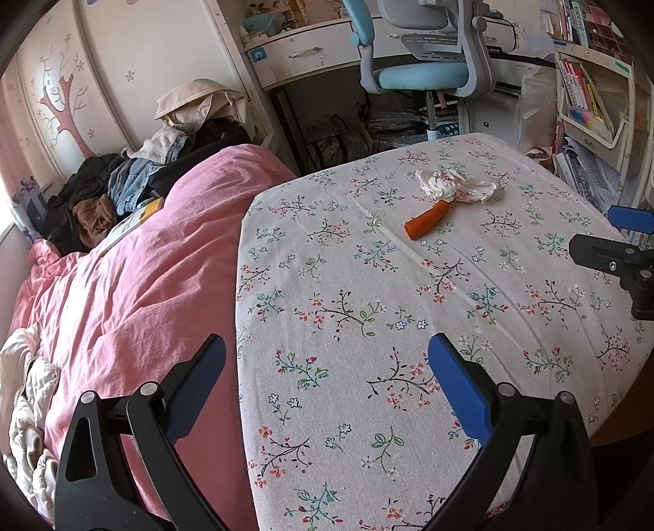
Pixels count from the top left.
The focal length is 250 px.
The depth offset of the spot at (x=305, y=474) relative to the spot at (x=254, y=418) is -0.04 m.
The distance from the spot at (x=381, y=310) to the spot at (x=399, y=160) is 0.28 m.
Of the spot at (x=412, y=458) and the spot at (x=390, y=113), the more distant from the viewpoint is the spot at (x=390, y=113).
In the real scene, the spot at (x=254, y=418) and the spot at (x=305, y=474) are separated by 0.06 m, point to point.
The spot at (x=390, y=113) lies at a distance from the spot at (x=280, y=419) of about 1.43 m.
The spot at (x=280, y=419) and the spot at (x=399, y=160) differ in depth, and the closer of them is the spot at (x=280, y=419).
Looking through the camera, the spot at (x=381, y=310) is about 0.22 m away.
